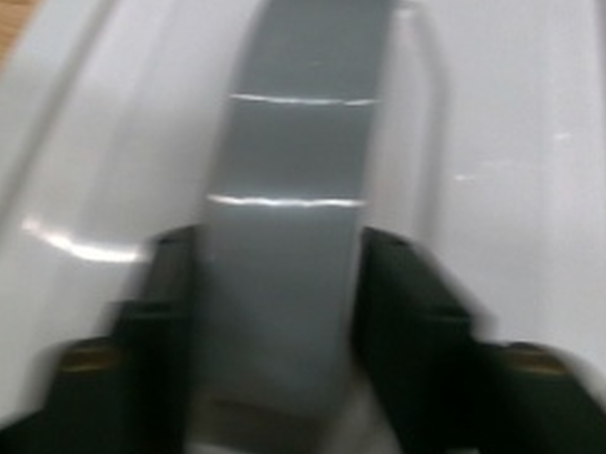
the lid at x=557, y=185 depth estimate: 0.147 m
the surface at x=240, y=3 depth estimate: 0.163 m
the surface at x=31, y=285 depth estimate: 0.115 m
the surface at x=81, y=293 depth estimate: 0.116 m
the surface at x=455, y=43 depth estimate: 0.166 m
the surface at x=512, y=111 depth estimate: 0.157 m
